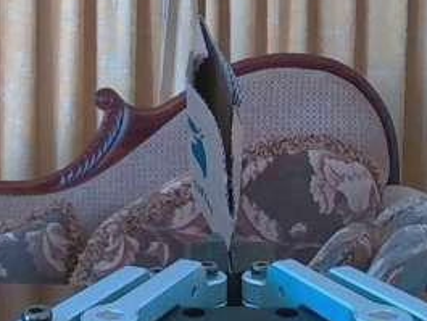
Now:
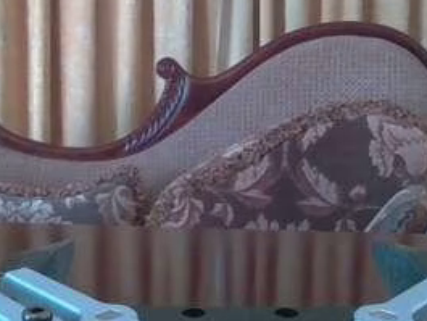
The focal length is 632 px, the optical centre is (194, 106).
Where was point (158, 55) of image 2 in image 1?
[99, 85]
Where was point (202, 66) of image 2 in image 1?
[145, 97]
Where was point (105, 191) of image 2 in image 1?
[36, 228]
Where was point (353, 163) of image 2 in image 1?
[294, 200]
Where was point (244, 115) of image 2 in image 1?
[184, 148]
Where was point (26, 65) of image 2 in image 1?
out of view
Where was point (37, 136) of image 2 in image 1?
out of view
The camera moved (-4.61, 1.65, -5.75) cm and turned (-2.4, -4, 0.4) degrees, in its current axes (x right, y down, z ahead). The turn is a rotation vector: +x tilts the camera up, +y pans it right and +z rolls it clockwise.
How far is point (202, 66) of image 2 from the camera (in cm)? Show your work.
Same point in image 1: (145, 97)
Lens distortion: small
With the camera's turn undone = (145, 97) rotated by (2.4, 4, -0.4) degrees = (189, 71)
Shift in x = 189 - 202 = -13 px
Pixels from centre = 189 - 194 = -5 px
Depth = (focal length * move right - pixels from centre * move ahead) / shift = (632 * (-4.61) - (-5) * (-5.75)) / (-13) = (-2913.52 - 28.75) / (-13) = -2942.27 / (-13) = 226.3 cm
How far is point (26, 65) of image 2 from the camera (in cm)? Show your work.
Same point in image 1: out of view, so can't triangulate
Depth ≈ 238.4 cm
